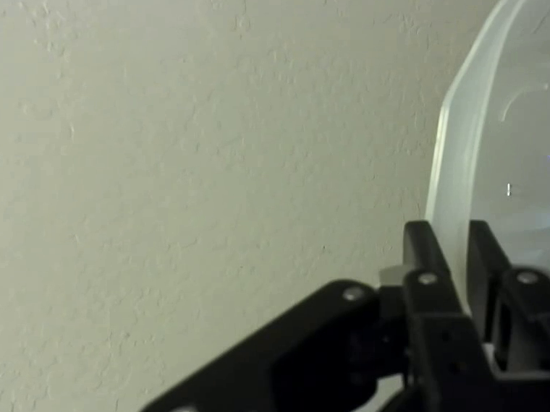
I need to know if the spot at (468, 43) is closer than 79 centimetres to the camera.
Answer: yes
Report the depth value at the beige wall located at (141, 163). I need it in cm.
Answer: Roughly 42 centimetres.
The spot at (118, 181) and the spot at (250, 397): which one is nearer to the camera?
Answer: The spot at (250, 397) is nearer the lens.
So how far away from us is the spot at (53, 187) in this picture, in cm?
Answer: The spot at (53, 187) sits about 40 centimetres away.
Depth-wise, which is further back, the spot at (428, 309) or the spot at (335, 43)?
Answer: The spot at (335, 43) is the more distant one.
